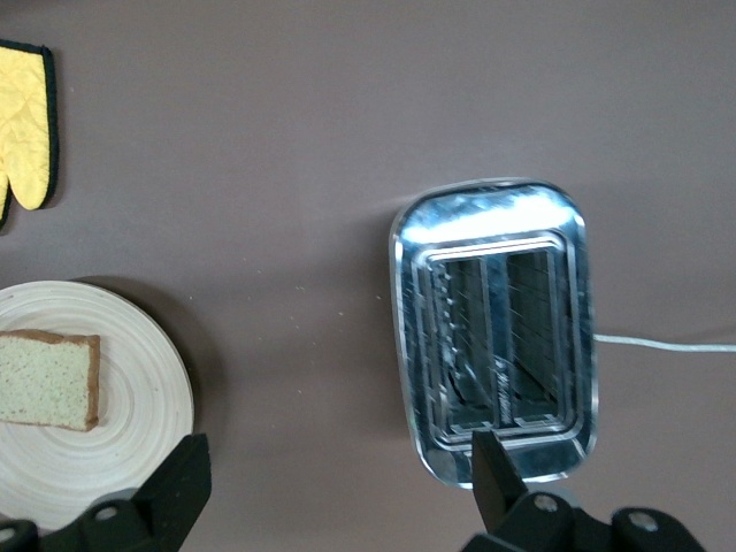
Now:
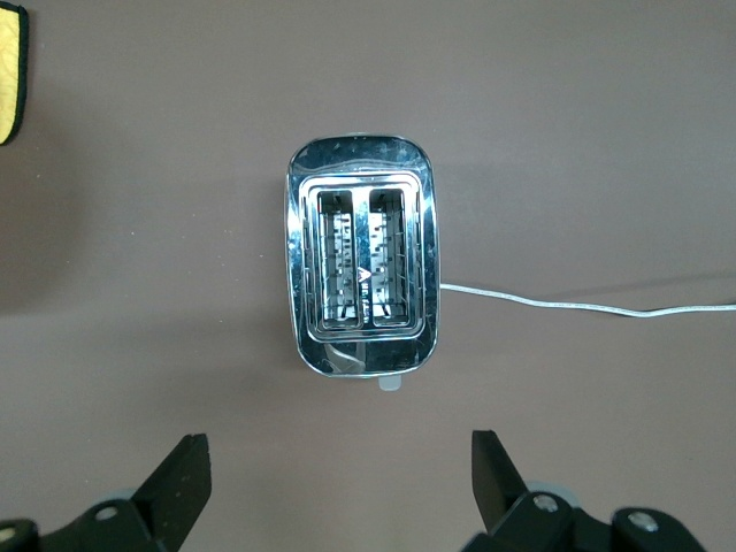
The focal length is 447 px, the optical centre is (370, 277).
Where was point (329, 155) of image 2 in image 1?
[448, 214]
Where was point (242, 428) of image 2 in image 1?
[331, 509]
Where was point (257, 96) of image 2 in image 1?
[322, 124]
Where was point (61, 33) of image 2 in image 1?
[92, 73]
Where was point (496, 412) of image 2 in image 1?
[628, 476]
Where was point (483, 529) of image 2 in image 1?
on the gripper
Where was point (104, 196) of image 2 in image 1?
[154, 257]
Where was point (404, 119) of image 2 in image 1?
[502, 136]
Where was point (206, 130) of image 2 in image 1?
[265, 171]
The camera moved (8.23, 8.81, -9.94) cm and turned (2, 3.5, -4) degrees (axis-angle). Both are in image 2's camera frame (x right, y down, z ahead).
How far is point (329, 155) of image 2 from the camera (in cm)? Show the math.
Same point in image 1: (448, 214)
Lens distortion: small
Without the rotation = (448, 214) rotated by (-2, -3.5, 4) degrees = (423, 235)
Shift in x = 423 − 329 = 94 px
Pixels from centre = 423 − 370 = 53 px
Depth = (focal length × move right − pixels from centre × move ahead) ÷ shift = (447 × 8.23 − 53 × (-9.94)) ÷ 94 = (3678.81 − (-526.82)) ÷ 94 = 4205.63 ÷ 94 = 44.7 cm
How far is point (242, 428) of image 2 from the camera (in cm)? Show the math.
Same point in image 1: (331, 509)
Lens distortion: small
Without the rotation = (331, 509) rotated by (-2, -3.5, 4) degrees = (285, 527)
Shift in y = 527 − 428 = 99 px
Pixels from centre = 527 − 277 = 250 px
Depth = (focal length × move down − pixels from centre × move ahead) ÷ shift = (447 × 8.81 − 250 × (-9.94)) ÷ 99 = (3938.07 − (-2485)) ÷ 99 = 6423.07 ÷ 99 = 64.9 cm
